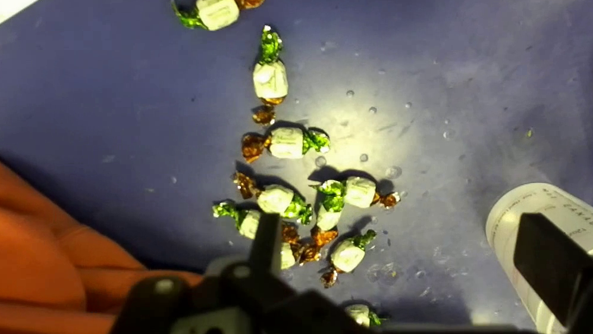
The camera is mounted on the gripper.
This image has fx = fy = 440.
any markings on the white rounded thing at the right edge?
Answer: lines of small printed text
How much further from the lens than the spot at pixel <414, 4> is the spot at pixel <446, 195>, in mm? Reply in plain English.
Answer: The difference in camera distance, the spot at pixel <446, 195> minus the spot at pixel <414, 4>, is 51 millimetres.
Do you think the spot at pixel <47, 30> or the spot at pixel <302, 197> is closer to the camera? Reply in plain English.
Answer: Between the spot at pixel <47, 30> and the spot at pixel <302, 197>, the one more in the foreground is the spot at pixel <47, 30>.
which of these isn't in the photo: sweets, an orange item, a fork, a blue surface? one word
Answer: fork
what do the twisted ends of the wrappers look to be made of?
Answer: They look like shiny, crinkled foil or plastic film.
